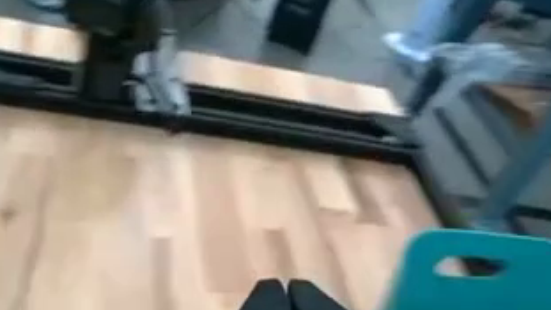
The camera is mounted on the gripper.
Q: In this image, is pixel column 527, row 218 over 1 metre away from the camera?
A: yes
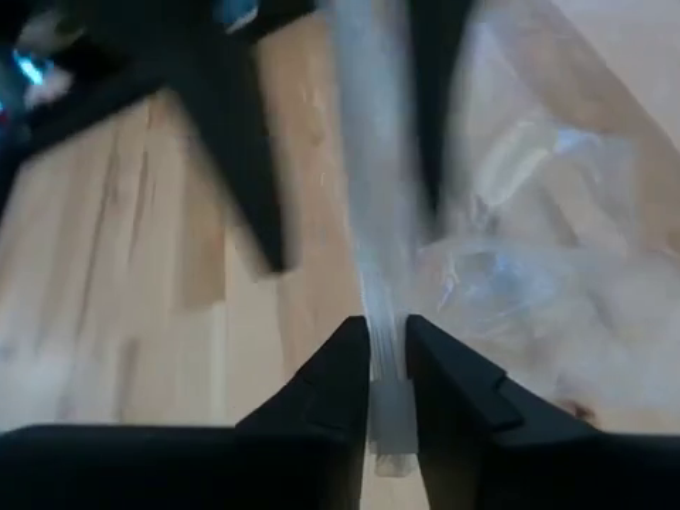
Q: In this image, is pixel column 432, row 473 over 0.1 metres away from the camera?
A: no
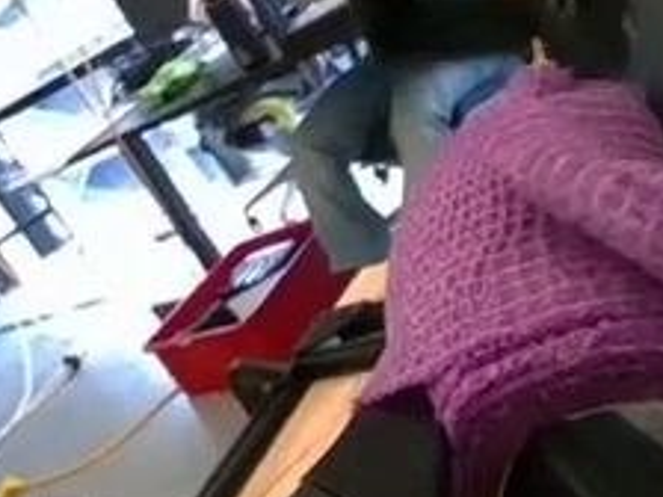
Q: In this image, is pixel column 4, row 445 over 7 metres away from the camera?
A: no
